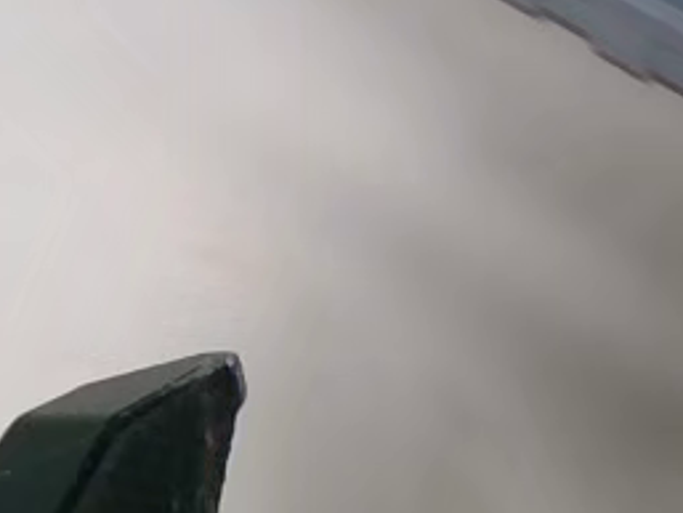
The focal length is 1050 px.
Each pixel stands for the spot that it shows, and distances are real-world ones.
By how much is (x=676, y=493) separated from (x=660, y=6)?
0.285 ft

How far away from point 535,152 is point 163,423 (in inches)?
4.82

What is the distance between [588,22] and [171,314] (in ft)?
0.309

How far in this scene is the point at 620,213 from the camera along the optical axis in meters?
0.184

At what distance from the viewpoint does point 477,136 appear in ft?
0.641

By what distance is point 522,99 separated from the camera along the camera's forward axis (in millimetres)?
198

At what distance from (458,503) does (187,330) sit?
56 millimetres

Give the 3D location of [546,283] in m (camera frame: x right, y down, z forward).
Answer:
(0.036, 0.005, 0.179)

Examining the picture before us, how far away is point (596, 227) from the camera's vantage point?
183 mm

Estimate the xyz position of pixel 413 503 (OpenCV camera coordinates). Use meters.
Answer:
(0.011, 0.039, 0.164)

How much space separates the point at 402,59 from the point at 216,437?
12.4cm

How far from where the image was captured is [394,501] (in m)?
0.164

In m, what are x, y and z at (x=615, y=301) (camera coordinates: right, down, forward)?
(0.047, 0.008, 0.176)

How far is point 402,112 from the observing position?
20.0 cm

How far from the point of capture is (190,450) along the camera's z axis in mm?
90

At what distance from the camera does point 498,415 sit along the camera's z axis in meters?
0.169

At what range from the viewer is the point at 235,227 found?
19.3 centimetres

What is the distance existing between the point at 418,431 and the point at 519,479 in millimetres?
18
